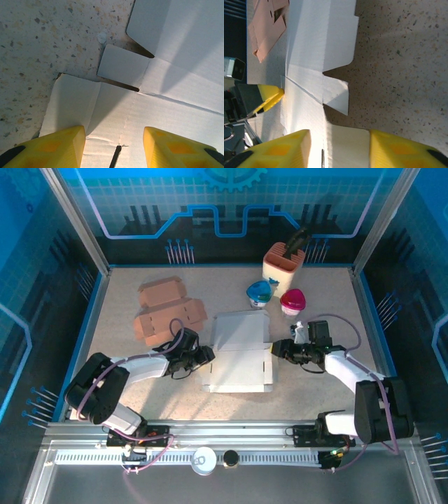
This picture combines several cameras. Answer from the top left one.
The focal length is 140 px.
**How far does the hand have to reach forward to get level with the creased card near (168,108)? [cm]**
2.7

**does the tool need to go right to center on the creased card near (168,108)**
yes

